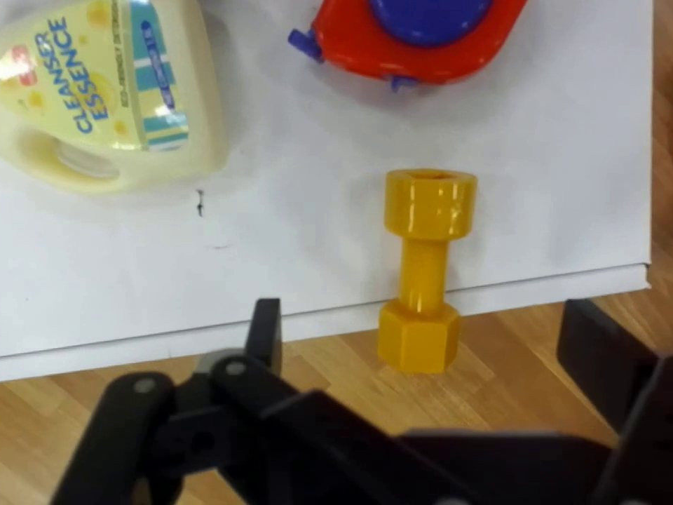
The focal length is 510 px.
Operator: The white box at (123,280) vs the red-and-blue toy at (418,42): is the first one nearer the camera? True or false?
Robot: False.
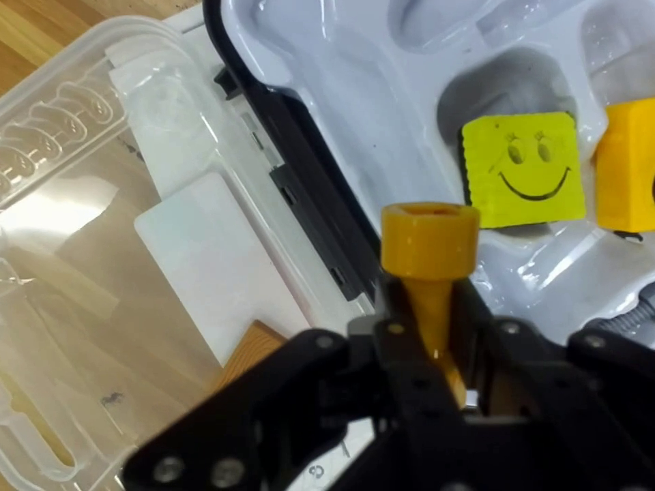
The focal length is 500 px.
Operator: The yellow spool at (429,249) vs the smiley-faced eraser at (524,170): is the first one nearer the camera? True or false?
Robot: True.
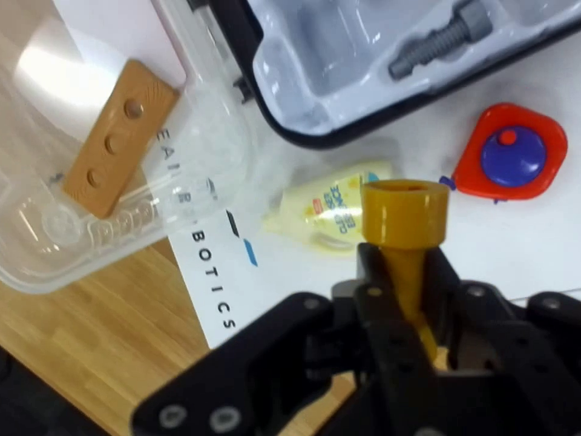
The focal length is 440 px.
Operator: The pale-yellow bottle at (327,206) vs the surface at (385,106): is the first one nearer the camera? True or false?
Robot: False.
